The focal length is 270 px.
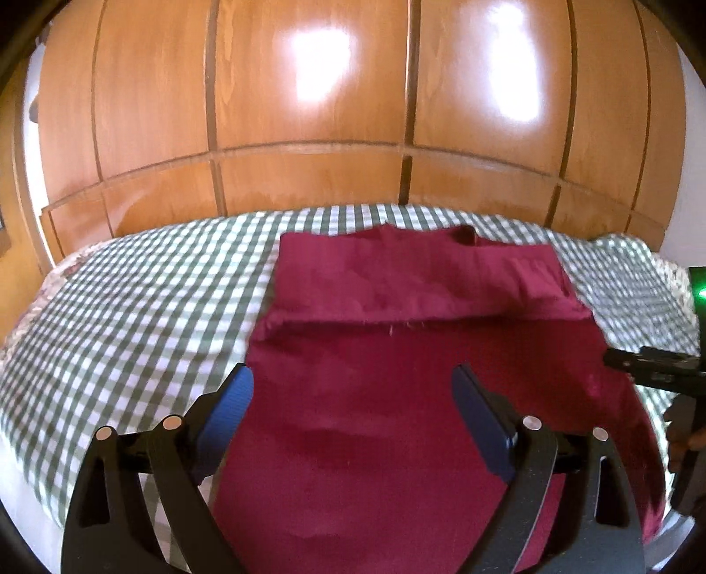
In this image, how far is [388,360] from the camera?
0.793 ft

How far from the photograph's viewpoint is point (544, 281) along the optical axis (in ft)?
0.982

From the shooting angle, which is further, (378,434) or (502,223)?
(502,223)

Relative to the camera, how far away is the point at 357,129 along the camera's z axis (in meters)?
0.451

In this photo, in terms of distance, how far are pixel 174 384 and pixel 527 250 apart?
0.497 metres

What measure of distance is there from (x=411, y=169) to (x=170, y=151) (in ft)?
1.753

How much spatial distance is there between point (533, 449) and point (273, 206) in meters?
0.592

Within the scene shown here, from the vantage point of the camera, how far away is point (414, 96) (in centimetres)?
40.2

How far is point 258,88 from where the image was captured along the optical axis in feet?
1.275

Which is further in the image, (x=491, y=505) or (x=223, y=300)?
(x=223, y=300)

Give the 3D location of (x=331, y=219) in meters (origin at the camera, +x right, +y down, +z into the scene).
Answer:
(-0.036, -0.145, 0.483)

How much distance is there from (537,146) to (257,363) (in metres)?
0.670

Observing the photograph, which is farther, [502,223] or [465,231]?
[502,223]

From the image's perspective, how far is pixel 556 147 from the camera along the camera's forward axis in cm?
42.2

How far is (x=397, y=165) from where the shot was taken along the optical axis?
1.620ft

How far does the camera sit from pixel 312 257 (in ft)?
1.145

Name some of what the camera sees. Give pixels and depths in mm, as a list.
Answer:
- checked cover [133,318]: 276 mm
- wooden panelled wall [309,111]: 427 mm
- dark red garment [397,353]: 247 mm

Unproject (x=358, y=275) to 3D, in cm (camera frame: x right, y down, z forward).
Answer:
(0.9, -2.7, 32.5)
